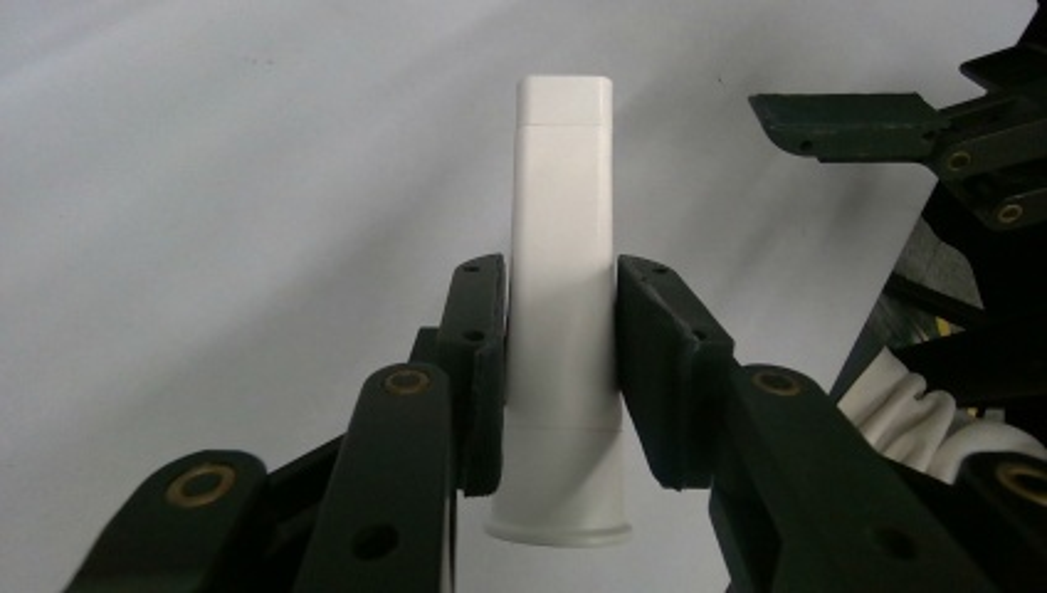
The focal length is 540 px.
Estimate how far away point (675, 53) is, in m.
0.214
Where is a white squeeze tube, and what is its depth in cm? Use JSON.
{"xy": [561, 245], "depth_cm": 10.1}
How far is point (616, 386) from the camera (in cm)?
9.9
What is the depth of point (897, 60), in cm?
28.5
